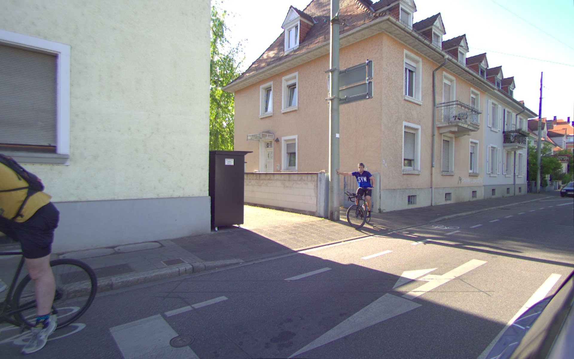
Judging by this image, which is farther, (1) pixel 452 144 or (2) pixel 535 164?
(2) pixel 535 164

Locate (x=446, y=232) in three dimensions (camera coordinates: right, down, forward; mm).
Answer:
(4544, 1510, 8263)

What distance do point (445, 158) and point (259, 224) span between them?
42.6 ft

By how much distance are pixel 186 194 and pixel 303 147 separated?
9513 millimetres

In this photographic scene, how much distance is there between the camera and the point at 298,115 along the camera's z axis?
625 inches

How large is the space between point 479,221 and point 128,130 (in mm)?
11322

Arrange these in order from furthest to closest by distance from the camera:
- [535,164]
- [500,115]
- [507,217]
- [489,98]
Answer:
[535,164] > [500,115] > [489,98] > [507,217]

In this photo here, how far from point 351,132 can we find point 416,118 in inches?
132

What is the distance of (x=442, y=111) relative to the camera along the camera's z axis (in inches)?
616

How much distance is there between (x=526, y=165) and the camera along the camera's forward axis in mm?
27565

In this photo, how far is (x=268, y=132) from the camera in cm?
1725

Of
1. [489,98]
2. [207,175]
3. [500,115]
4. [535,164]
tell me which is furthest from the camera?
[535,164]

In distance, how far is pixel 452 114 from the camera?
17033 mm

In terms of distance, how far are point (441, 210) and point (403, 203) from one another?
151cm

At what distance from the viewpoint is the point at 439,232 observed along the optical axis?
838cm

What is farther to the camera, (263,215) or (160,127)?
(263,215)

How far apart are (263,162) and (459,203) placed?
11.2 m

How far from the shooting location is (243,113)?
20.2 metres

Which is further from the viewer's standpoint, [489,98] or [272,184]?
[489,98]

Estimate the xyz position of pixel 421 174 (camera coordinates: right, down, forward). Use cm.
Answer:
(665, -5, 1431)

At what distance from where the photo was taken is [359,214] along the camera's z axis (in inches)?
346

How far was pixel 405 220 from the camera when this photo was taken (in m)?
10.3

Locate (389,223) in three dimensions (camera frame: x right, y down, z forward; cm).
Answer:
(342, 148, 956)
